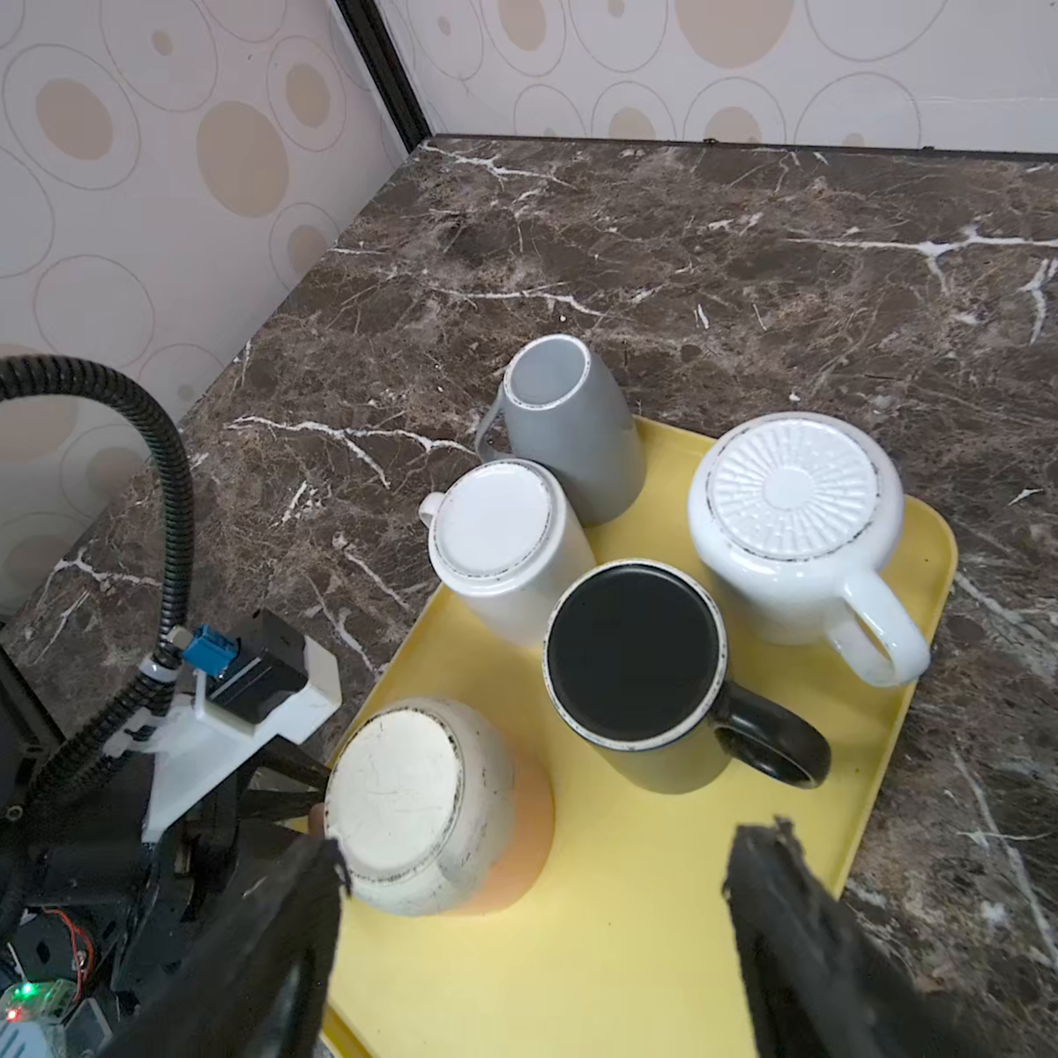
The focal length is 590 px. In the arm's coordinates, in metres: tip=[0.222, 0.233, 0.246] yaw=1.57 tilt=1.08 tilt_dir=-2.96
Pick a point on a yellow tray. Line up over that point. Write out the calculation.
Yellow tray: at (603, 967)
Where the gripper would land: (693, 910)
Error right in the image ≈ -0.045 m
Error up in the image ≈ -0.021 m
Image right, in the arm's axes = (cos(yaw), sin(yaw)) = (cos(1.57), sin(1.57)) = (0.001, 1.000)
Image up, in the arm's axes = (-sin(yaw), cos(yaw)) = (-1.000, 0.001)
Move = error right × image right + error up × image up = -0.045 × (0.001, 1.000) + (-0.021) × (-1.000, 0.001) = (0.021, -0.045) m
Target = tip + move = (0.222, 0.233) + (0.021, -0.045) = (0.243, 0.188) m
Length of the move = √(0.021² + (-0.045)²) = 0.050 m
Lined up before moving (within 0.02 m)? 0.050 ≥ 0.02, so no
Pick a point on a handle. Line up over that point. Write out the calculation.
Handle: at (762, 733)
Where the gripper would land: (693, 910)
Error right in the image ≈ 0.044 m
Error up in the image ≈ 0.052 m
Image right, in the arm's axes = (cos(yaw), sin(yaw)) = (cos(1.57), sin(1.57)) = (0.001, 1.000)
Image up, in the arm's axes = (-sin(yaw), cos(yaw)) = (-1.000, 0.001)
Move = error right × image right + error up × image up = 0.044 × (0.001, 1.000) + 0.052 × (-1.000, 0.001) = (-0.052, 0.044) m
Target = tip + move = (0.222, 0.233) + (-0.052, 0.044) = (0.170, 0.277) m
Length of the move = √((-0.052)² + 0.044²) = 0.068 m
Lined up before moving (within 0.02 m)? 0.068 ≥ 0.02, so no
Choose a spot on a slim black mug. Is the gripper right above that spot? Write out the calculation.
Slim black mug: at (644, 692)
Where the gripper would land: (693, 910)
Error right in the image ≈ 0.002 m
Error up in the image ≈ 0.068 m
Image right, in the arm's axes = (cos(yaw), sin(yaw)) = (cos(1.57), sin(1.57)) = (0.001, 1.000)
Image up, in the arm's axes = (-sin(yaw), cos(yaw)) = (-1.000, 0.001)
Move = error right × image right + error up × image up = 0.002 × (0.001, 1.000) + 0.068 × (-1.000, 0.001) = (-0.068, 0.002) m
Target = tip + move = (0.222, 0.233) + (-0.068, 0.002) = (0.154, 0.235) m
Length of the move = √((-0.068)² + 0.002²) = 0.068 m
Lined up (within 0.02 m)? 0.068 ≥ 0.02, so no
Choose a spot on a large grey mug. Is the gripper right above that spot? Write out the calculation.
Large grey mug: at (562, 406)
Where the gripper would land: (693, 910)
Error right in the image ≈ -0.024 m
Error up in the image ≈ 0.216 m
Image right, in the arm's axes = (cos(yaw), sin(yaw)) = (cos(1.57), sin(1.57)) = (0.001, 1.000)
Image up, in the arm's axes = (-sin(yaw), cos(yaw)) = (-1.000, 0.001)
Move = error right × image right + error up × image up = -0.024 × (0.001, 1.000) + 0.216 × (-1.000, 0.001) = (-0.216, -0.024) m
Target = tip + move = (0.222, 0.233) + (-0.216, -0.024) = (0.006, 0.209) m
Length of the move = √((-0.216)² + (-0.024)²) = 0.217 m
Lined up (within 0.02 m)? 0.217 ≥ 0.02, so no
